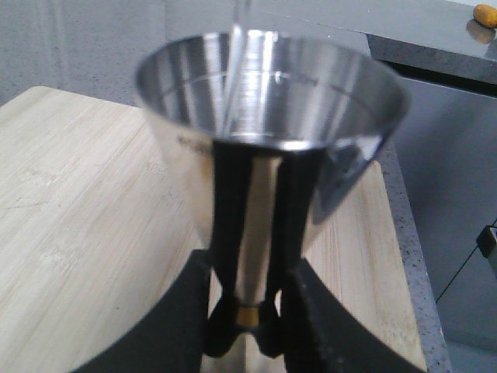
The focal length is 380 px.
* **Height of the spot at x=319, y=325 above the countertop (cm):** 10
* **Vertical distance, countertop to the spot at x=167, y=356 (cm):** 10
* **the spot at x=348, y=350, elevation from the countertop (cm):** 11
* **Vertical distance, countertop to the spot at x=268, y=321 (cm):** 7
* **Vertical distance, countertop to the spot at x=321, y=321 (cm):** 10
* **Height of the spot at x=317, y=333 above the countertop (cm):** 10
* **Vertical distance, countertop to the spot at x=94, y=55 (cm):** 0
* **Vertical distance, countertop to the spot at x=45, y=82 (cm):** 0
